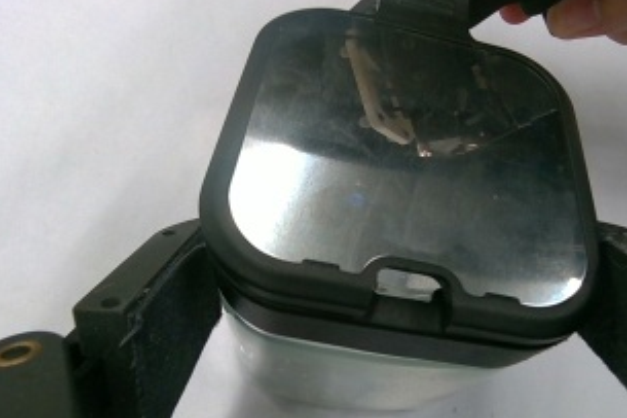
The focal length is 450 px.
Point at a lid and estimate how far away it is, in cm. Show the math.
Position in the image: (397, 186)
Edges: (220, 139), (593, 220)
Size in pixels = √((593 − 220)² + (220 − 139)²) = 382 px
Actual size ≈ 7.1 cm
Depth = focal length × actual size ÷ size in pixels = 450 × 7.1 ÷ 382 = 8.4 cm
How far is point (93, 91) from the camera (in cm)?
19.4
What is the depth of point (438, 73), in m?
0.096
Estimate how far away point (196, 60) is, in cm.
21.2
